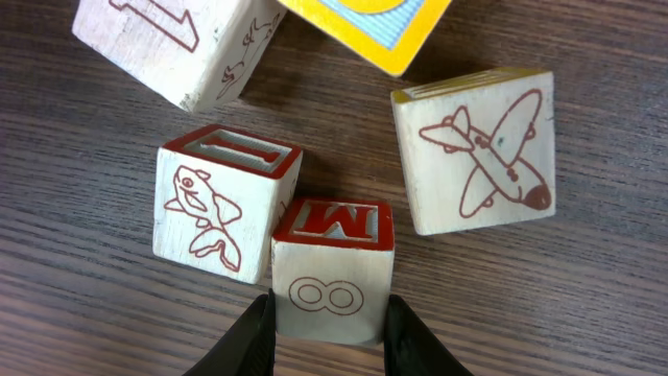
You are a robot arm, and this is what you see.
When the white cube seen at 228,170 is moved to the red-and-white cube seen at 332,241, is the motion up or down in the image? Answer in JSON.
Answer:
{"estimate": "down"}
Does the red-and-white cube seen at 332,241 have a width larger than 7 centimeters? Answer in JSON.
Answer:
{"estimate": false}
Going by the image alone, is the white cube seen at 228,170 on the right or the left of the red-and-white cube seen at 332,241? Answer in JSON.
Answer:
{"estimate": "left"}
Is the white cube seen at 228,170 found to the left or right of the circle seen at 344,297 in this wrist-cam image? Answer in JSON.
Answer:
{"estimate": "left"}
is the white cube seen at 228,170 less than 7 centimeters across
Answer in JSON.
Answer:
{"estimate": true}
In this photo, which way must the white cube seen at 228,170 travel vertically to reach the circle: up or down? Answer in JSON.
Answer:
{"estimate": "down"}
